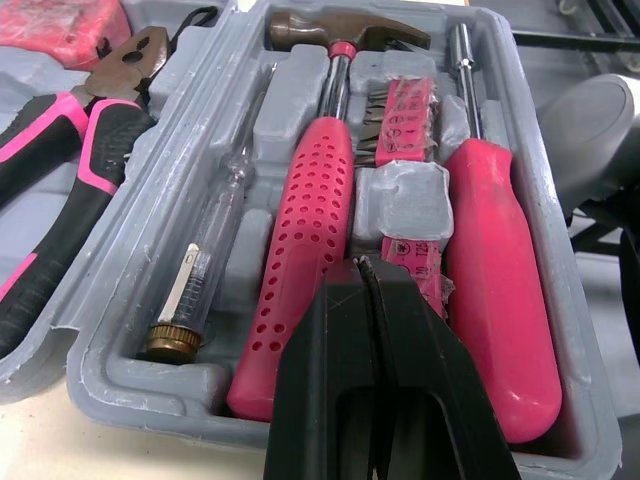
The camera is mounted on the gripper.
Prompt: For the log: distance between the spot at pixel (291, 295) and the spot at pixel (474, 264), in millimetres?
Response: 48

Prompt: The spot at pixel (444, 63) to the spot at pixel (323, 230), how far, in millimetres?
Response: 116

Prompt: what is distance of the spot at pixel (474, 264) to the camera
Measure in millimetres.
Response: 103

